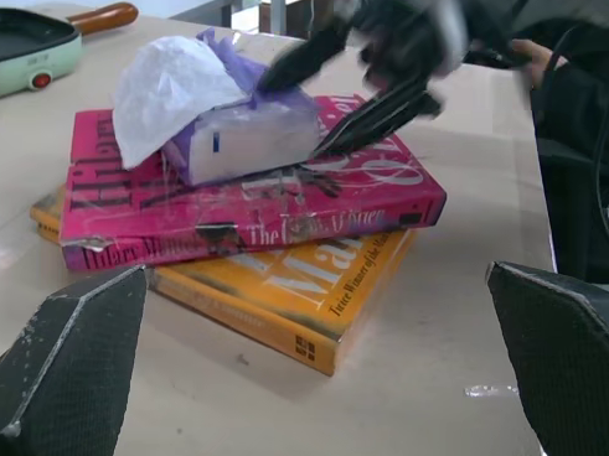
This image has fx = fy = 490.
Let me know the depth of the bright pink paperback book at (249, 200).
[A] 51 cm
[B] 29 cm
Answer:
B
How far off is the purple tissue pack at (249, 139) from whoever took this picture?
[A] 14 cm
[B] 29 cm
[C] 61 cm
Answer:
B
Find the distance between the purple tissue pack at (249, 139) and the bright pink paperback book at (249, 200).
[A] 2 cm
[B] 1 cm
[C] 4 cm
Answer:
C
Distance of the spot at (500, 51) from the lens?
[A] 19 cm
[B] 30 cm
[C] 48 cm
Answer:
B
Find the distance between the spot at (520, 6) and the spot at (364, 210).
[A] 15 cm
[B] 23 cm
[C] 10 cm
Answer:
A
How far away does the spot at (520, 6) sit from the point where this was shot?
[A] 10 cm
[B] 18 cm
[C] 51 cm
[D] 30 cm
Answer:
D
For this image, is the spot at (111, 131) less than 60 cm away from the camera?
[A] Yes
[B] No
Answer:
A
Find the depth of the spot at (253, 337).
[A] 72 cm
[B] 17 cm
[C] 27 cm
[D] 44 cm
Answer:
C
